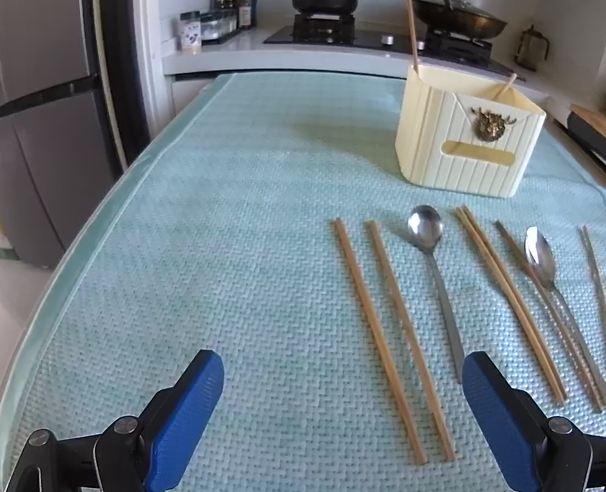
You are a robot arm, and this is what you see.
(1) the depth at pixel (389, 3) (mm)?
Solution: about 1030 millimeters
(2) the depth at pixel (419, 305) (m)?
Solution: about 0.261 meters
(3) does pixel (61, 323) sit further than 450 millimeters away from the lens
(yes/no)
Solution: no
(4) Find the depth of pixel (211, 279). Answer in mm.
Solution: about 279 millimeters
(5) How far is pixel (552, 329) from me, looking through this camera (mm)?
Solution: about 235 millimeters
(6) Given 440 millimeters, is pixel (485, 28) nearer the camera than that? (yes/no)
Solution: no
